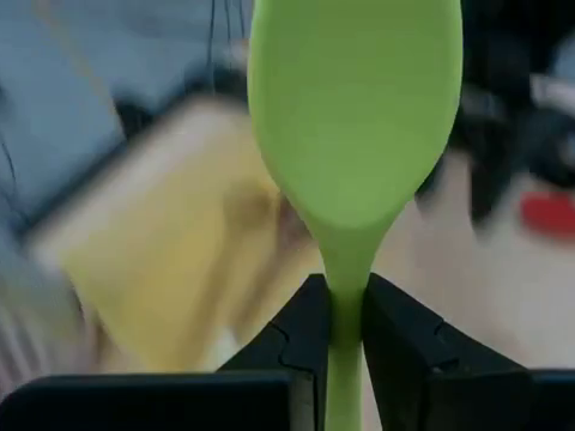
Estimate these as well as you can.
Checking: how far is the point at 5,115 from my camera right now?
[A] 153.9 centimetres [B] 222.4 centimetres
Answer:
[B] 222.4 centimetres
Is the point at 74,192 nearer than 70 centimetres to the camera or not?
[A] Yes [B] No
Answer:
[A] Yes
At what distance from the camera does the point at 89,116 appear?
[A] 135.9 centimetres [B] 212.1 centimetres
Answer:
[B] 212.1 centimetres
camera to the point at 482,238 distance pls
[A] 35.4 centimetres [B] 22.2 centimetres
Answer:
[A] 35.4 centimetres
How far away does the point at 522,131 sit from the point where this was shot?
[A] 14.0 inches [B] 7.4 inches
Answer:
[B] 7.4 inches
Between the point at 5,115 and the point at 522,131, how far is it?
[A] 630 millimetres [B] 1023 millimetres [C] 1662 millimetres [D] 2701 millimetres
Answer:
[D] 2701 millimetres
